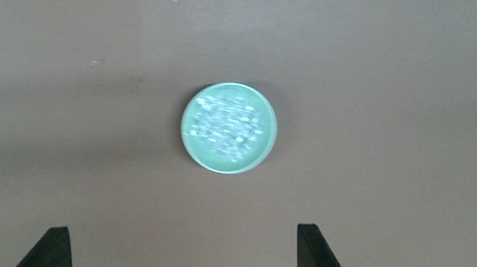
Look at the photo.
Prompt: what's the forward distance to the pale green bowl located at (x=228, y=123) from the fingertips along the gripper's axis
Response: The along-axis distance from the fingertips to the pale green bowl works out to 41.9 centimeters.

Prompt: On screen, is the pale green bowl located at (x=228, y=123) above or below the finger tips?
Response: In the frame, the pale green bowl located at (x=228, y=123) is above the finger tips.

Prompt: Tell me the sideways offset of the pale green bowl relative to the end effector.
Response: Centering the tool tip on the pale green bowl calls for a sideways translation of 4.4 centimeters to the right.

